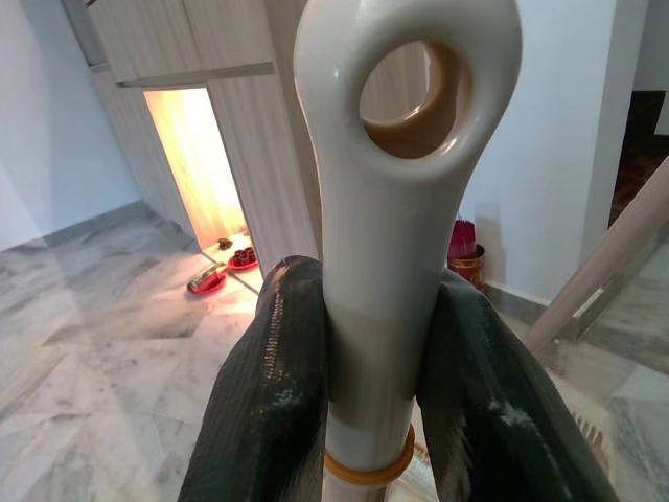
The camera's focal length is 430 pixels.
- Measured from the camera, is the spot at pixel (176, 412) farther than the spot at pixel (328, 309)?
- Yes
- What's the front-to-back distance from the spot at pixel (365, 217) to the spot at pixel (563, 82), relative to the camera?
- 77.6 centimeters
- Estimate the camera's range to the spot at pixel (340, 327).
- 7.4 centimeters
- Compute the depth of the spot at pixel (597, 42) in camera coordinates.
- 78.4 centimeters
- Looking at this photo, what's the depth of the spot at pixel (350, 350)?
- 7.6 centimeters
